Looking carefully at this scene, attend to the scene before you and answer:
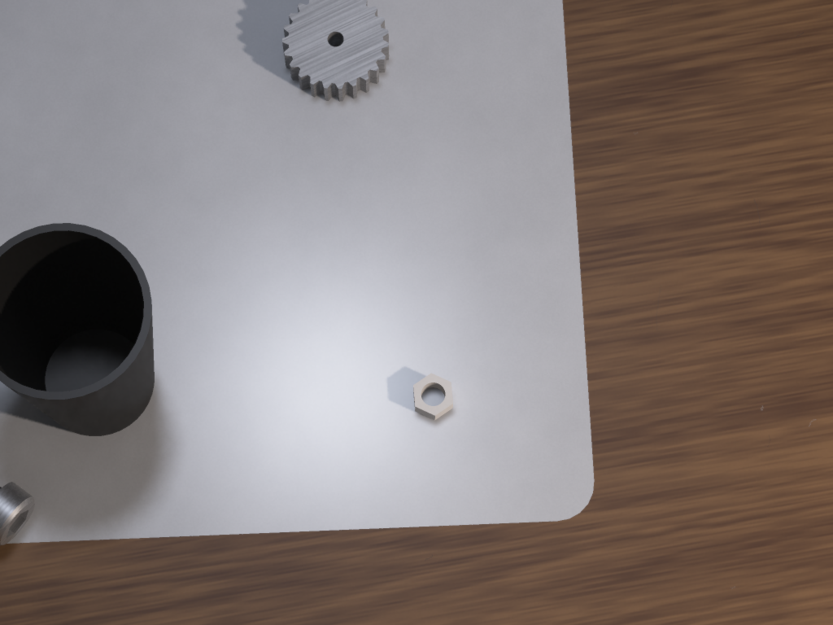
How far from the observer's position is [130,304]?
2.918 ft

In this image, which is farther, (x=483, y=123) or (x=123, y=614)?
(x=483, y=123)

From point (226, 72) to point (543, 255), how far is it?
16.2 cm

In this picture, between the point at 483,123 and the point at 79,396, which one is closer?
the point at 79,396

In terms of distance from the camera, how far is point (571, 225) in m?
0.957

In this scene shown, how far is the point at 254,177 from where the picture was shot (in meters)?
0.963

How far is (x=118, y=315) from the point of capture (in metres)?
0.916

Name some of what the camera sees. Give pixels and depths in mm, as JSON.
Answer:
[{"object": "nut", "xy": [439, 385], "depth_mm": 930}, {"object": "cup", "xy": [76, 327], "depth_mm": 933}]

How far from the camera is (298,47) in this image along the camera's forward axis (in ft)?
3.162

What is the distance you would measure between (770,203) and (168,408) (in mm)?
274

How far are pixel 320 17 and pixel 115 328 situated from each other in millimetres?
164

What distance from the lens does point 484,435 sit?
931 mm

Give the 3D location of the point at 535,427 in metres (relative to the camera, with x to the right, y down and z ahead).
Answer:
(0.050, 0.049, 0.932)

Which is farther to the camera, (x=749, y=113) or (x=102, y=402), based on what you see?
(x=749, y=113)

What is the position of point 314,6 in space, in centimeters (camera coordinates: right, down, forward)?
(-4.5, -13.4, 96.9)

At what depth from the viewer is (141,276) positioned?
2.753ft

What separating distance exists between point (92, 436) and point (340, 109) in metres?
0.180

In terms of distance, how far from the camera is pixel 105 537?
0.918 metres
